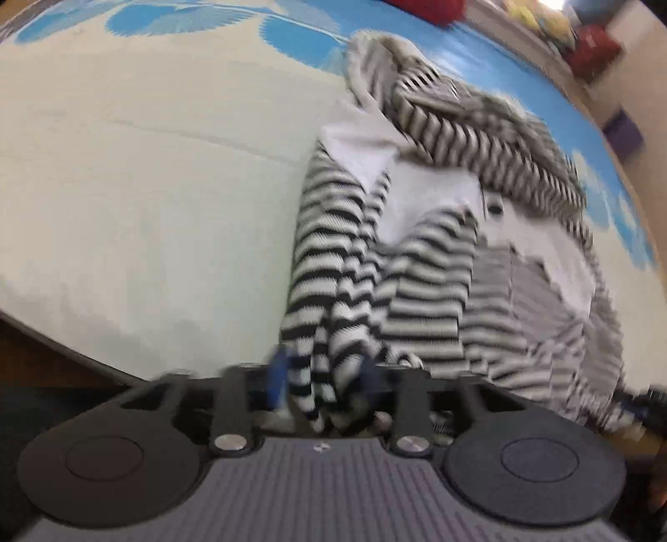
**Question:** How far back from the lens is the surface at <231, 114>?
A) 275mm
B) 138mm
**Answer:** A

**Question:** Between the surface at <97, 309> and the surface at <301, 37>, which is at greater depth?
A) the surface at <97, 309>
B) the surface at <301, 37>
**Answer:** B

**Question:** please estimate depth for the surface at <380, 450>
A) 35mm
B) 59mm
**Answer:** B

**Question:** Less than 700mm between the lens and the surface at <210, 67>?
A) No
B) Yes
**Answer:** B

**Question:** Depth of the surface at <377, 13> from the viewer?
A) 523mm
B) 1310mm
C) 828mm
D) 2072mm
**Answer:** A

